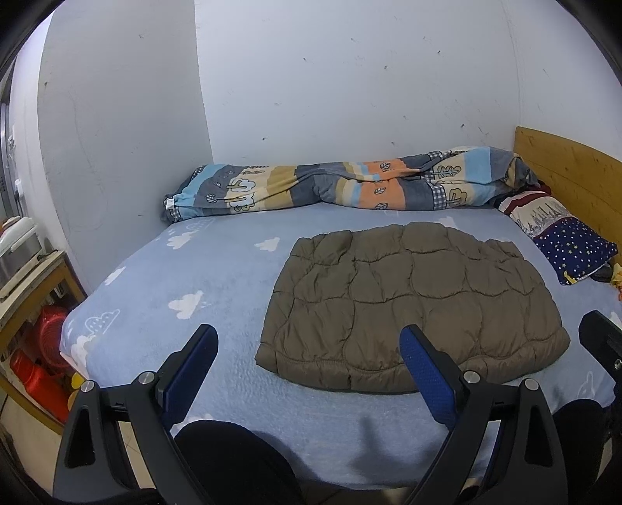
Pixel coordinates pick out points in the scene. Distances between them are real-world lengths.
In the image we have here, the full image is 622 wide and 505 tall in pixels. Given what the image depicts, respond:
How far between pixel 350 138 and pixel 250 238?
0.843m

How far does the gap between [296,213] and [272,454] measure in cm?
78.4

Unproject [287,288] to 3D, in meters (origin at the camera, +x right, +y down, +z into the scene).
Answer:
(-0.036, 0.047, 0.392)

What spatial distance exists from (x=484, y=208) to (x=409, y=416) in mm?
929

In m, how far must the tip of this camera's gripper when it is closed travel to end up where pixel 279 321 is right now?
0.217

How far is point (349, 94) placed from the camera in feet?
3.402

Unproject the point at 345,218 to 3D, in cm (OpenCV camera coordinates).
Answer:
(12.1, -14.4, 80.5)

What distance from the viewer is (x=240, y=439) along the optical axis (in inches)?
8.17

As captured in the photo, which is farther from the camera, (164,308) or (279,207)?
(279,207)

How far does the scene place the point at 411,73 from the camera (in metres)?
0.896

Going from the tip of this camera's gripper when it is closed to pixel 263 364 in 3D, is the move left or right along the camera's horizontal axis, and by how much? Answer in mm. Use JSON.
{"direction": "left", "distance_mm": 62}

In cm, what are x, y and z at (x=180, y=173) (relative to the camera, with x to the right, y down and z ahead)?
(-66.4, -44.4, 104.4)

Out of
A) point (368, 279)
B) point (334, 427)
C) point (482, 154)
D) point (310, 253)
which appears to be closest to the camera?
point (334, 427)

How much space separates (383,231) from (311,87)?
1.070m

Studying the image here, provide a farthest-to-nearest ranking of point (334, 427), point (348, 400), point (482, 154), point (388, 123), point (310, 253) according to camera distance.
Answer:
point (388, 123) → point (482, 154) → point (310, 253) → point (348, 400) → point (334, 427)

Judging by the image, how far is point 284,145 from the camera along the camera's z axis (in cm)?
125.4

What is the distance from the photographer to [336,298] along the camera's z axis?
0.350 meters

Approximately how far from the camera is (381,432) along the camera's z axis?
246 mm

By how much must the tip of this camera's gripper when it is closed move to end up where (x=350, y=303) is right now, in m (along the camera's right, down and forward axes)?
(0.059, 0.027, 0.206)

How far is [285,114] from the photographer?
1.150m

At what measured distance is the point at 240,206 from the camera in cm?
93.0

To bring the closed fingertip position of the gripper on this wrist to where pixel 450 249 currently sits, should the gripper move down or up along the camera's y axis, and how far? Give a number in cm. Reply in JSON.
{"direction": "up", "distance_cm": 5.3}

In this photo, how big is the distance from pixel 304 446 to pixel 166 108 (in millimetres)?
1348

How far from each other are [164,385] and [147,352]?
0.433 meters

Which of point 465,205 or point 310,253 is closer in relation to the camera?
point 310,253

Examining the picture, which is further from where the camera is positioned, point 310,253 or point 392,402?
point 310,253

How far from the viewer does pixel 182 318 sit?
1.492ft
